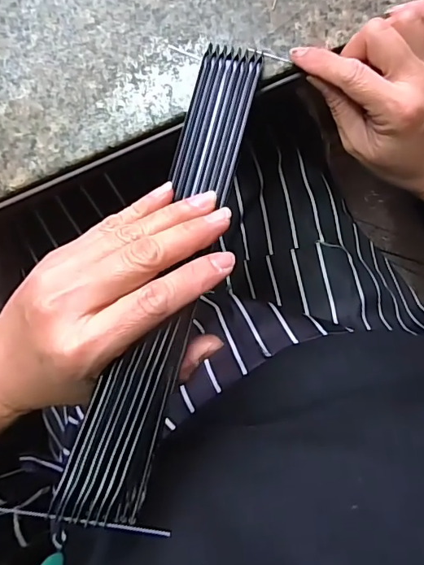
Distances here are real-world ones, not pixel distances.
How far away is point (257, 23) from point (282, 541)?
0.276 meters

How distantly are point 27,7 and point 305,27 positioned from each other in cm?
17.4

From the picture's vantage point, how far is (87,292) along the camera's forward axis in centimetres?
21.4

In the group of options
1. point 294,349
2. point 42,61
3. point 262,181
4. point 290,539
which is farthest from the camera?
point 262,181

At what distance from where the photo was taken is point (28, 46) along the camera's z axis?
0.278 meters

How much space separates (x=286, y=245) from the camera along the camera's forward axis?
415mm

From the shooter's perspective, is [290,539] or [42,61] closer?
[290,539]

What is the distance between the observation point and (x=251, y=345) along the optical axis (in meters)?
0.377

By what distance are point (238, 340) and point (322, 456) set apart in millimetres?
155

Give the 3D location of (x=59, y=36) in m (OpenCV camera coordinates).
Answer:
(-0.095, -0.155, 0.275)

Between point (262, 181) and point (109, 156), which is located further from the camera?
point (262, 181)

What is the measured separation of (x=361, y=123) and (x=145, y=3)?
156mm

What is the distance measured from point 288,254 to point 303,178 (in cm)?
7.5

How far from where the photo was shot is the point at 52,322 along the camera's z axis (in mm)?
214

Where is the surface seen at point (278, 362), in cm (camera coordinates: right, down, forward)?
(5.1, 5.8, 34.8)

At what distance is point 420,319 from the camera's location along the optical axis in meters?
0.440

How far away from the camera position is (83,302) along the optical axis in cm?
21.5

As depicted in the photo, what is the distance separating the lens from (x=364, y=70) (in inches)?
9.20

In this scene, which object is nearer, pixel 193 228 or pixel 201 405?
pixel 193 228

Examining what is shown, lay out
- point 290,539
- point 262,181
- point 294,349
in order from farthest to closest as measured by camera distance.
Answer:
point 262,181
point 294,349
point 290,539

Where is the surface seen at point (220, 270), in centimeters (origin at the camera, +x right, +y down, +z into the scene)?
(0.5, -0.7, 22.4)

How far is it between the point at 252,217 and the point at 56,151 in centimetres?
19.0

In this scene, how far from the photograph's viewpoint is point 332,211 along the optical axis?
419 millimetres
